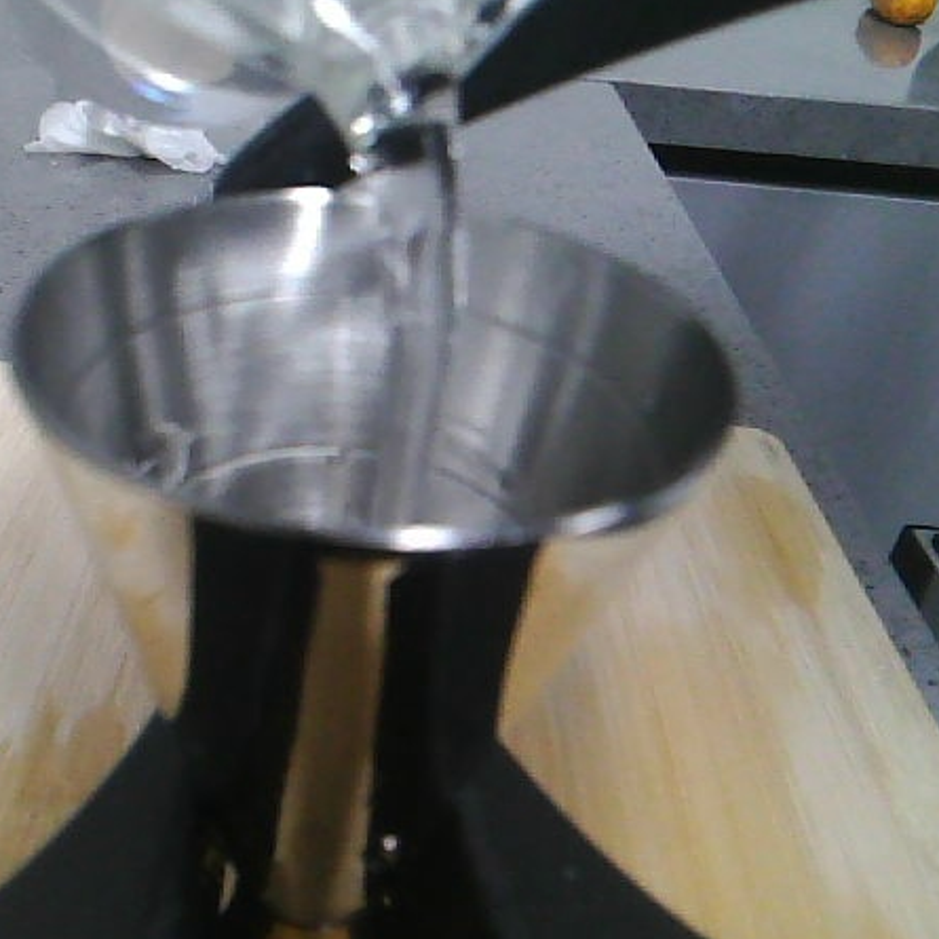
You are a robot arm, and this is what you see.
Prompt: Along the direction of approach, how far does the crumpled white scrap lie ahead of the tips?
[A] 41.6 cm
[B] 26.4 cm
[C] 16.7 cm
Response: [A] 41.6 cm

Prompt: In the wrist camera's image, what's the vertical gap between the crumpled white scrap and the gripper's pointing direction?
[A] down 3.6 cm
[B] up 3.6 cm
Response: [B] up 3.6 cm

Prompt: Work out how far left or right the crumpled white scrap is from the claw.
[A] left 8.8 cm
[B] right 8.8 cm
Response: [A] left 8.8 cm

